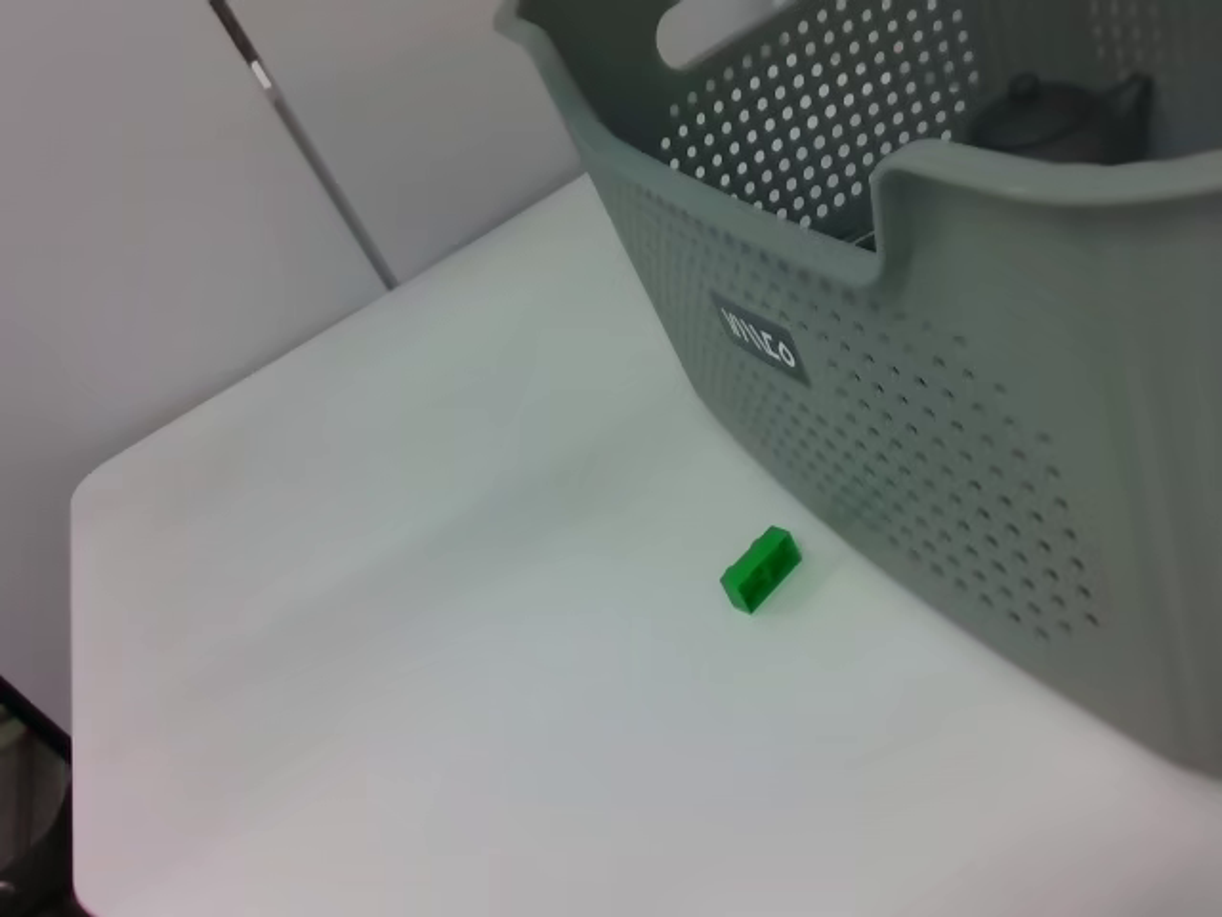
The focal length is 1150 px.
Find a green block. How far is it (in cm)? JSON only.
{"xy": [770, 558], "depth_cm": 42.8}
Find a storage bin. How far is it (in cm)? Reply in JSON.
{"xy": [986, 392], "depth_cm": 26.6}
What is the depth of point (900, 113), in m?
0.562
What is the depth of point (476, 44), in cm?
76.4
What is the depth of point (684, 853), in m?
0.363
